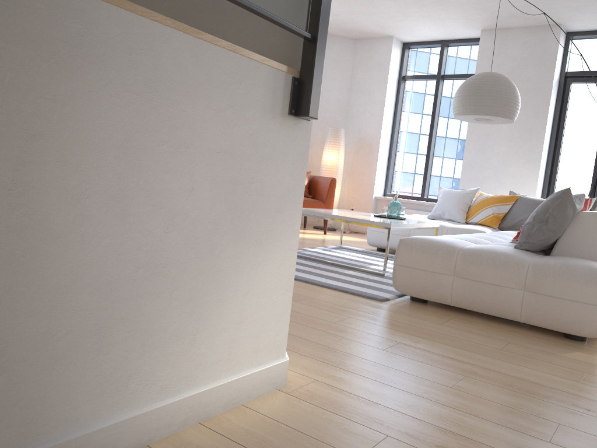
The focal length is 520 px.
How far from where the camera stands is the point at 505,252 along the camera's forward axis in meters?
3.09

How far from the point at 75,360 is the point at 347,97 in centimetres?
753

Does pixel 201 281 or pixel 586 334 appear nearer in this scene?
pixel 201 281

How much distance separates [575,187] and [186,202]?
6.71 metres

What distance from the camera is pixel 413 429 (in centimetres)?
158

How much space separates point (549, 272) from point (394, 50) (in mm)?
5750

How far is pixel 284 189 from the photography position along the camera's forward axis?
1.66 m

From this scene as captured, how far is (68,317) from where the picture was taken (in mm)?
1106

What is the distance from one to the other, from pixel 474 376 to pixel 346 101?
6.61 meters

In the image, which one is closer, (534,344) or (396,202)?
(534,344)

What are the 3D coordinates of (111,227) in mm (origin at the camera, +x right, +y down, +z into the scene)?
(-420, 8, 1159)

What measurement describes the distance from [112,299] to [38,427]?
298 millimetres

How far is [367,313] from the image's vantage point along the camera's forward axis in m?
2.96

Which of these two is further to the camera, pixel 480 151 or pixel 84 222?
pixel 480 151

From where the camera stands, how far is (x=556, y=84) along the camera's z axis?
21.9ft

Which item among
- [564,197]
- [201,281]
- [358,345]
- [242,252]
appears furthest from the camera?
[564,197]

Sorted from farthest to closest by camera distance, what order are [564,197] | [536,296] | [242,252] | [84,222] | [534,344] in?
[564,197] > [536,296] > [534,344] > [242,252] > [84,222]

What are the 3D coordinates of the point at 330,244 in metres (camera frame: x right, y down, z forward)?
(0.38, 0.24, 6.07)

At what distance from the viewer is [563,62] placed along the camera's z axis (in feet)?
22.1

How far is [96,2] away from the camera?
3.47 ft

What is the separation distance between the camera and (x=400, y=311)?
3.11 metres

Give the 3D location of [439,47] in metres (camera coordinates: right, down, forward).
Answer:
(2.13, -2.67, 7.82)

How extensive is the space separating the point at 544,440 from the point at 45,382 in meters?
1.44
